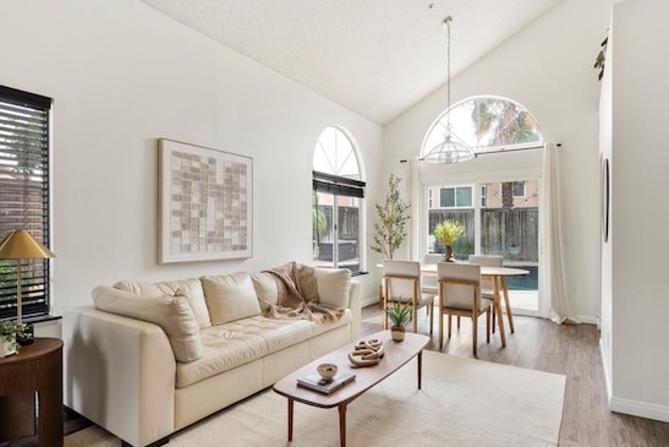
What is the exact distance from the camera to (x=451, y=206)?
6.12 m

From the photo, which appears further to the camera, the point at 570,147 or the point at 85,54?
the point at 570,147

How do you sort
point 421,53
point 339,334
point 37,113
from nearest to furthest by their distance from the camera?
point 37,113, point 339,334, point 421,53

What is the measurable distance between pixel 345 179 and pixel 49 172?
3813mm

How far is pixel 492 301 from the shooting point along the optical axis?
4.10 m

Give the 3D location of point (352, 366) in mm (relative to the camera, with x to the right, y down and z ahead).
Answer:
(112, 894, 2369)

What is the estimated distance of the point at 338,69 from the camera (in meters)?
4.77

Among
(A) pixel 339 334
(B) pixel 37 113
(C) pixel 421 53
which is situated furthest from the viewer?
(C) pixel 421 53

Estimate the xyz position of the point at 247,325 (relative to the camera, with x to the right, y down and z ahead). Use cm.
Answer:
(-72, 84, 311)

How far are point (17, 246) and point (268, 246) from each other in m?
2.51

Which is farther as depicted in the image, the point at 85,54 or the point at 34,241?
the point at 85,54

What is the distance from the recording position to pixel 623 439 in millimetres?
2258

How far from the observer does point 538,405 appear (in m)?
2.66

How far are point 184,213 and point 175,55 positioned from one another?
1358mm

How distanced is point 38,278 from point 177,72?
1971mm

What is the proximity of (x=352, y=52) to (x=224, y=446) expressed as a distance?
4159mm

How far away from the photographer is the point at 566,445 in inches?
85.9

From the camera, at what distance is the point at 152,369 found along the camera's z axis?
202 cm

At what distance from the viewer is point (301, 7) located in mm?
3666

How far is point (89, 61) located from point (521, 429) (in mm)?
3791

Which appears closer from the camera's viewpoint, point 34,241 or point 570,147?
point 34,241

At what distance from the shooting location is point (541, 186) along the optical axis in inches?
211

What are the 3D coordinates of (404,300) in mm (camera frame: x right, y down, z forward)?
(774, 865, 4285)
